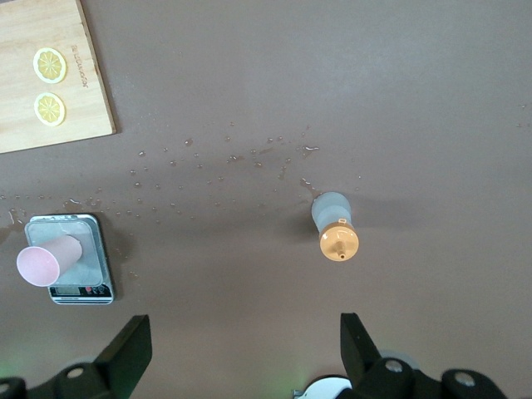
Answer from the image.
Operator: What's the depth to the cup at pixel (41, 263)?
(A) 202 centimeters (B) 55 centimeters (C) 106 centimeters
Robot: B
Operator: will need to grip the cup at pixel (41, 263), how wide is it
(A) 7 centimeters (B) 4 centimeters (C) 11 centimeters (D) 3 centimeters
Robot: A
